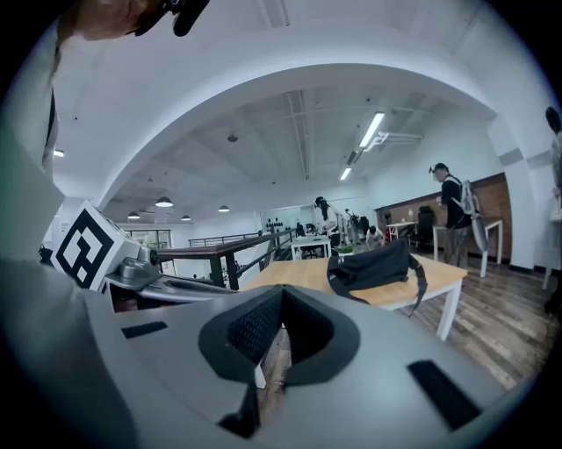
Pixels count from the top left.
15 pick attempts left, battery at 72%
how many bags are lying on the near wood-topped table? There is one bag on it.
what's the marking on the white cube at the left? It has a bold black and white square marker pattern, like a fiducial tag.
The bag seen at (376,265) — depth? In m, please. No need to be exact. 0.5 meters
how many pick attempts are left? 15 pick attempts
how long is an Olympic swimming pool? An Olympic swimming pool is 50 metres long.
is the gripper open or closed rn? Looks closed, tips together
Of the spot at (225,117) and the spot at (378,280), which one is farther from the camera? the spot at (225,117)
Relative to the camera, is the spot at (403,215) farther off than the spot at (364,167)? nope
